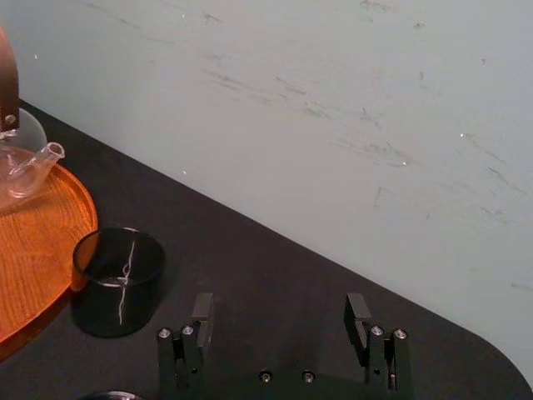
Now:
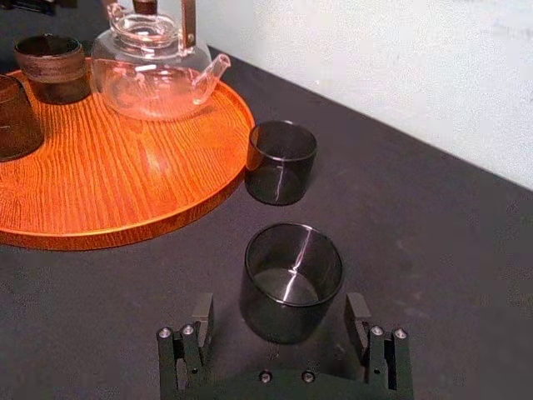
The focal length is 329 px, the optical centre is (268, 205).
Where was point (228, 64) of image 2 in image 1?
[61, 155]
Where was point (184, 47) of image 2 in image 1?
[1, 129]
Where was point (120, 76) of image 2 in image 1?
out of view
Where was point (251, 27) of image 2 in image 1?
[112, 109]
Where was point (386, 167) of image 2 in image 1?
[251, 271]
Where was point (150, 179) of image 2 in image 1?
out of view
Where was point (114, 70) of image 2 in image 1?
out of view
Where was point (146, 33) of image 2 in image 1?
out of view
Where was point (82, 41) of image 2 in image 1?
out of view
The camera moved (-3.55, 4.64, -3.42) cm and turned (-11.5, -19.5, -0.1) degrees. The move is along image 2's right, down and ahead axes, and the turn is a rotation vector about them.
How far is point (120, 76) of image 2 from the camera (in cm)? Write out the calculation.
Match in image 1: out of view, so can't triangulate
Depth ≈ 35.6 cm
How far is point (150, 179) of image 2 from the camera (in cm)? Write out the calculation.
Match in image 1: out of view, so can't triangulate
Depth ≈ 32.6 cm
